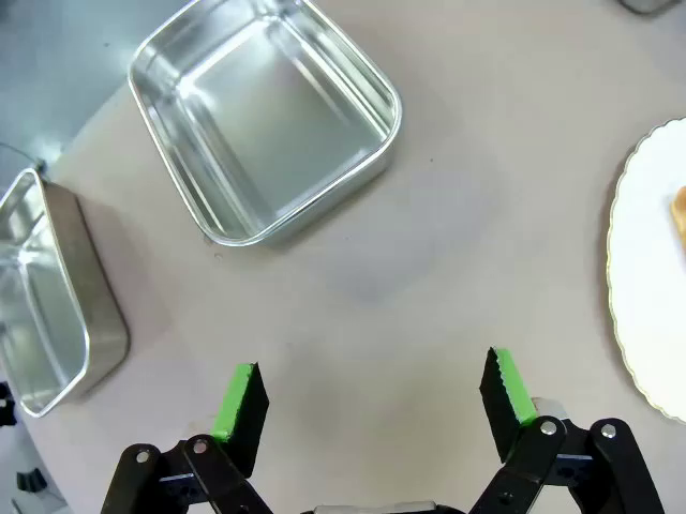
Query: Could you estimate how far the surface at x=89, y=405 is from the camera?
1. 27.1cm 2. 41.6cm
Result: 1.
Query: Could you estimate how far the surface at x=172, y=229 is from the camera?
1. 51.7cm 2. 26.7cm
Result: 2.
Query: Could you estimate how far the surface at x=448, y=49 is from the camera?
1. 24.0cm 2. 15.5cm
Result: 1.
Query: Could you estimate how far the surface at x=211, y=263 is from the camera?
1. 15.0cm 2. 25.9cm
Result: 2.
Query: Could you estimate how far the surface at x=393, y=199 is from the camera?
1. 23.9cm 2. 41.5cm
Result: 1.
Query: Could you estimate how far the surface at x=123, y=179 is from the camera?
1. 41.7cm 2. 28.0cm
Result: 2.
